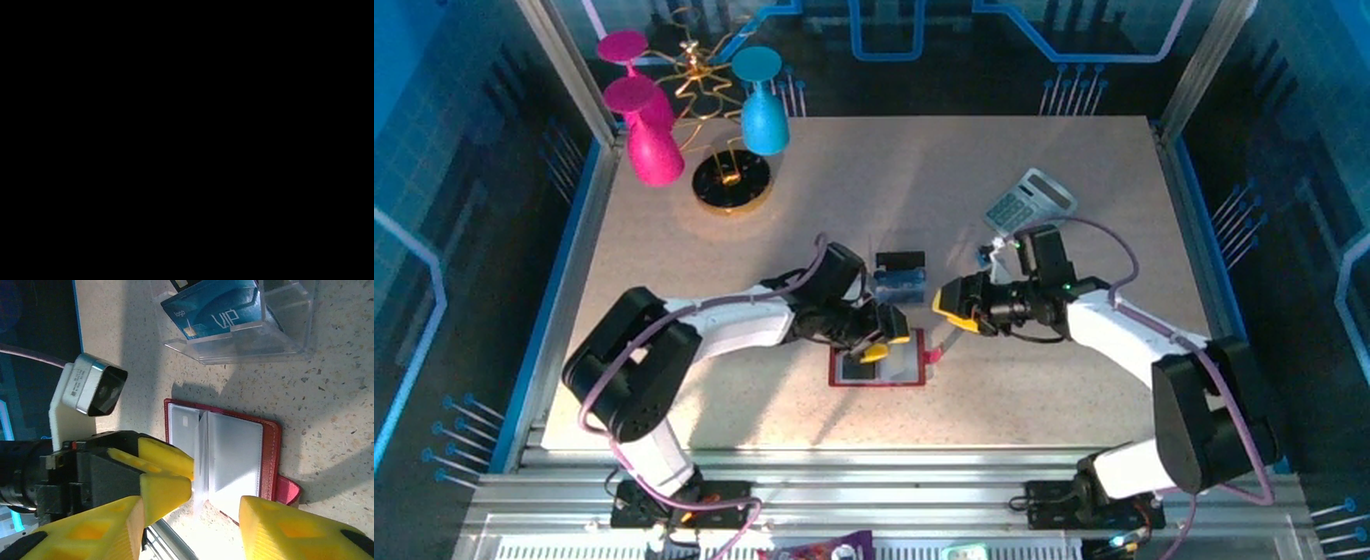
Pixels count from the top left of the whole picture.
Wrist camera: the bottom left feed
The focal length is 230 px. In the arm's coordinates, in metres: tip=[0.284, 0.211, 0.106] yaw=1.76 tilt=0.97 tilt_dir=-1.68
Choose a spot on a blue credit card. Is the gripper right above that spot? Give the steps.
Blue credit card: pixel (213, 312)
Where the gripper would land: (312, 455)
Offset right in the picture ≈ -0.055 m
Offset up in the picture ≈ 0.092 m
Picture right, in the arm's axes = (cos(yaw), sin(yaw)) = (cos(1.76), sin(1.76)) = (-0.188, 0.982)
Picture up, in the arm's axes = (-sin(yaw), cos(yaw)) = (-0.982, -0.188)
Move = offset right * picture right + offset up * picture up = -0.055 * (-0.188, 0.982) + 0.092 * (-0.982, -0.188) = (-0.080, -0.071) m
New position = tip + move = (0.284, 0.211) + (-0.080, -0.071) = (0.204, 0.140) m
Distance to move = sqrt((-0.080)^2 + (-0.071)^2) = 0.107 m
Lined up (within 0.02 m)? 0.107 >= 0.02, so no
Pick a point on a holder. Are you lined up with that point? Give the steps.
Holder: pixel (239, 455)
Where the gripper would land: (312, 455)
Offset right in the picture ≈ -0.054 m
Offset up in the picture ≈ -0.014 m
Picture right, in the arm's axes = (cos(yaw), sin(yaw)) = (cos(1.76), sin(1.76)) = (-0.188, 0.982)
Picture up, in the arm's axes = (-sin(yaw), cos(yaw)) = (-0.982, -0.188)
Move = offset right * picture right + offset up * picture up = -0.054 * (-0.188, 0.982) + (-0.014) * (-0.982, -0.188) = (0.024, -0.050) m
New position = tip + move = (0.284, 0.211) + (0.024, -0.050) = (0.308, 0.161) m
Distance to move = sqrt(0.024^2 + (-0.050)^2) = 0.055 m
Lined up (within 0.02 m)? 0.055 >= 0.02, so no
